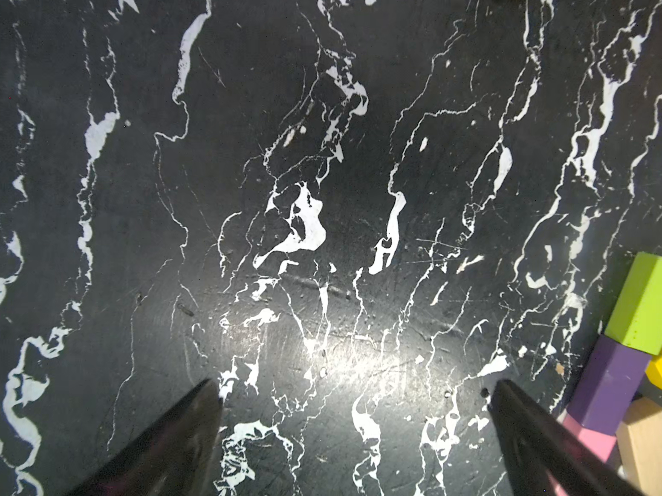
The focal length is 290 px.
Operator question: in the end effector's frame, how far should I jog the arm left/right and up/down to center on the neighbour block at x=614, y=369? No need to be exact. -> The alignment correction needed for the neighbour block at x=614, y=369 in the gripper frame is 17cm to the right and 8cm down.
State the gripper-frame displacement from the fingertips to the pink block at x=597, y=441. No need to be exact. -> 17cm to the right, 13cm down and 6cm forward, relative to the hand.
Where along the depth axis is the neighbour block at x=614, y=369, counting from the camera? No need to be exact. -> 20cm or so.
